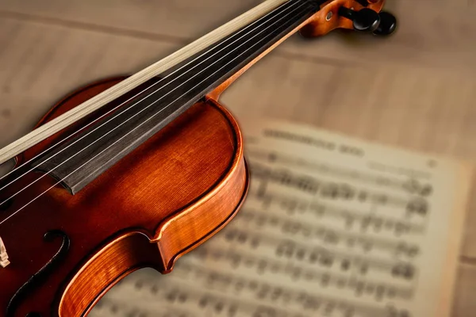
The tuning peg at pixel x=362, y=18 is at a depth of 0.648 metres.
